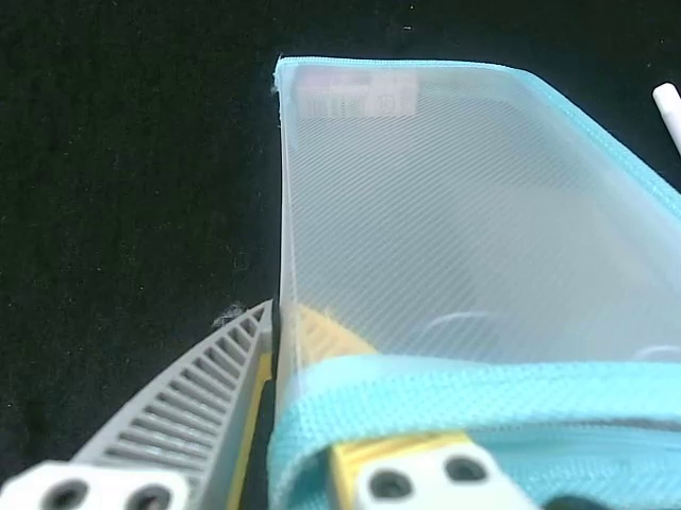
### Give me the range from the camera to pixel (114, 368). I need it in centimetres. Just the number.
23.5

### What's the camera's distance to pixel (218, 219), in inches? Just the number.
9.7

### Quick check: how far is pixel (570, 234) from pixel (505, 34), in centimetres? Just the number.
12.4

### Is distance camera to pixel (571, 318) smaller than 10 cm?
No.

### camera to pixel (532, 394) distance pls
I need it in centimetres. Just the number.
9.3

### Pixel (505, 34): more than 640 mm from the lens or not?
No.

